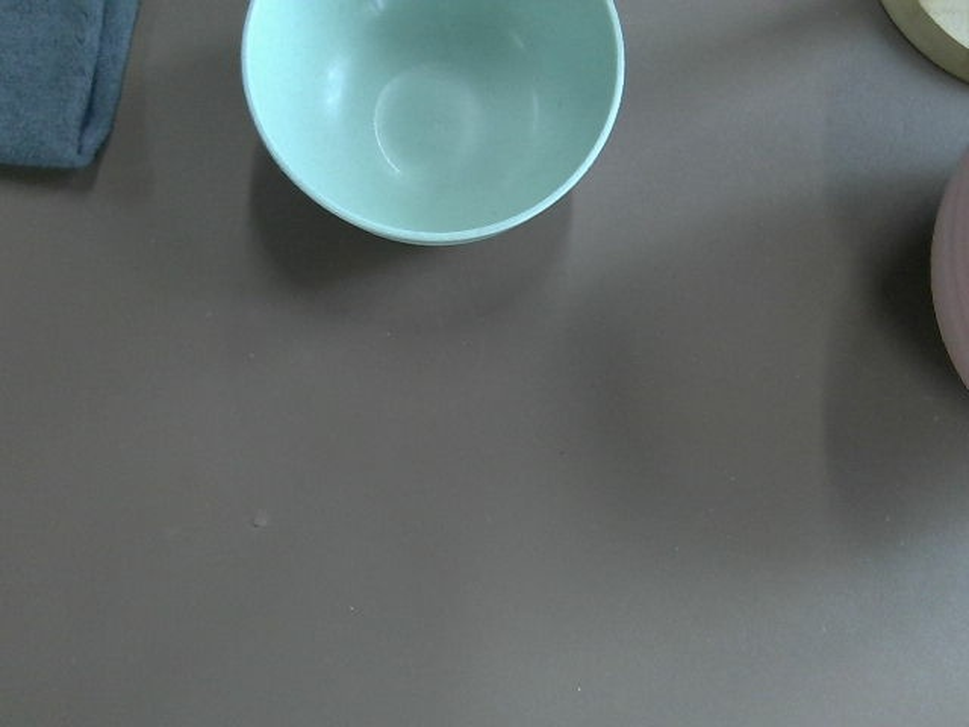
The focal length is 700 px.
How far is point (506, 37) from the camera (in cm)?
28.7
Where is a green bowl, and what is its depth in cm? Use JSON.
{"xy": [435, 121], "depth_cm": 29.4}
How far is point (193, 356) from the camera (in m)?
0.286
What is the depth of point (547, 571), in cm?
28.4
